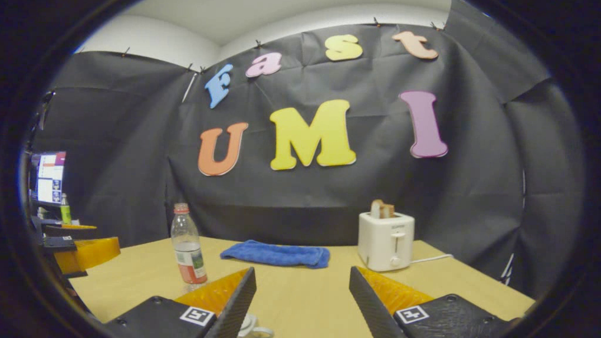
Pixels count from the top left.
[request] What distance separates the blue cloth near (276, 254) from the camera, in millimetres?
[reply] 551
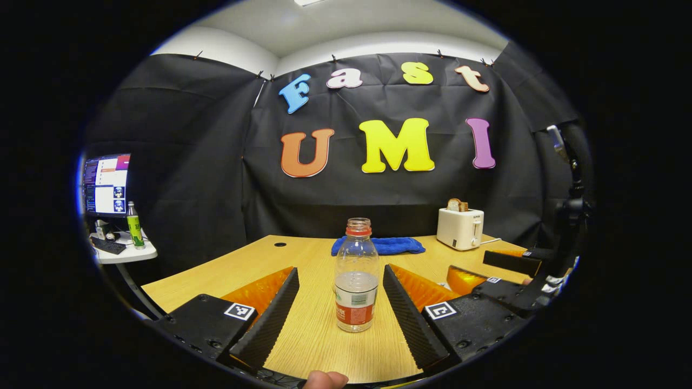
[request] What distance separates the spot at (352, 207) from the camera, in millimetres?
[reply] 756
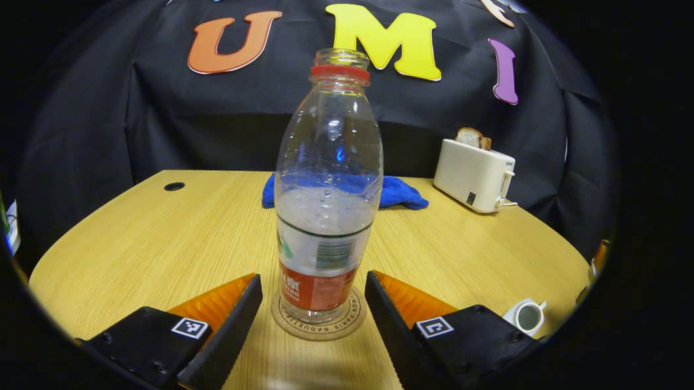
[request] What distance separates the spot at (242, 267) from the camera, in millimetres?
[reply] 186
